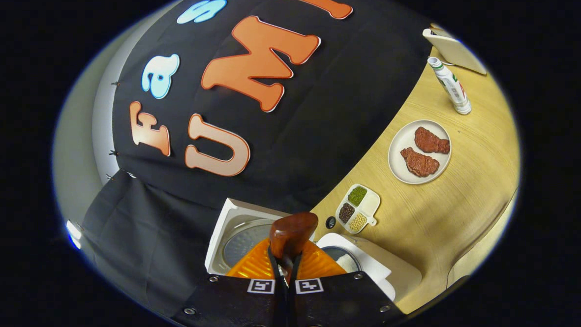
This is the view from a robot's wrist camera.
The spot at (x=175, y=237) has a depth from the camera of 52 cm.
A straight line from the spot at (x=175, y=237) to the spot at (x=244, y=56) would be 90 cm long.
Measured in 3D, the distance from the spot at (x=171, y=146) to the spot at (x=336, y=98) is 71 cm.
